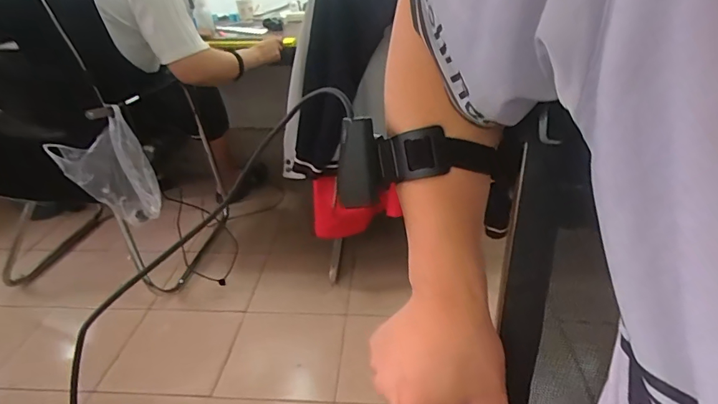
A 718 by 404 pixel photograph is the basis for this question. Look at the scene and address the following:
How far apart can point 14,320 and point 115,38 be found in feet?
2.952

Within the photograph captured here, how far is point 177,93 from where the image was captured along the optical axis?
1433 mm

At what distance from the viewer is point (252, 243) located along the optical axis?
178.7 centimetres

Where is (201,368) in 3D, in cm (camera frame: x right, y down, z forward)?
(-42.3, 44.6, 127.9)

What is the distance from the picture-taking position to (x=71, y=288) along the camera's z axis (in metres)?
1.527

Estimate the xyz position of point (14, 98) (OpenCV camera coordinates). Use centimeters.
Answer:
(-82.8, -24.8, 114.3)

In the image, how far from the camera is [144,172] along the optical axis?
1.218 metres

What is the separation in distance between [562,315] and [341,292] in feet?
3.825

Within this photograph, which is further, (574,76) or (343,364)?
(343,364)

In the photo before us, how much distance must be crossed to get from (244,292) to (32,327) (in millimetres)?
628

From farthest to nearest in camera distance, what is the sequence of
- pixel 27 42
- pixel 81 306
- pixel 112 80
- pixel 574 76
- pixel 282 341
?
pixel 81 306 → pixel 282 341 → pixel 112 80 → pixel 27 42 → pixel 574 76

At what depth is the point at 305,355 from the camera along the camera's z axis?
1.272 metres

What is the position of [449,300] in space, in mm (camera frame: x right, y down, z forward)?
(63, 68, 330)

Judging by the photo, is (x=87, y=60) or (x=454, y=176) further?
(x=87, y=60)

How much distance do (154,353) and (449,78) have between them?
1.221 meters

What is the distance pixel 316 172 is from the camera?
48.54 inches

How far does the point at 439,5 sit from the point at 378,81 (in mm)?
876

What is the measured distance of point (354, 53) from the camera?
4.034ft

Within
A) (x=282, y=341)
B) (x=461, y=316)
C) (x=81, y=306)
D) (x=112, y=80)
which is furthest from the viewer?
(x=81, y=306)

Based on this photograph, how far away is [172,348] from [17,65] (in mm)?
785

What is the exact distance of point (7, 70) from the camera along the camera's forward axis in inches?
41.79

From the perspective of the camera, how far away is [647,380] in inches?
7.04

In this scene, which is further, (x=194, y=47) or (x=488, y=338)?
(x=194, y=47)
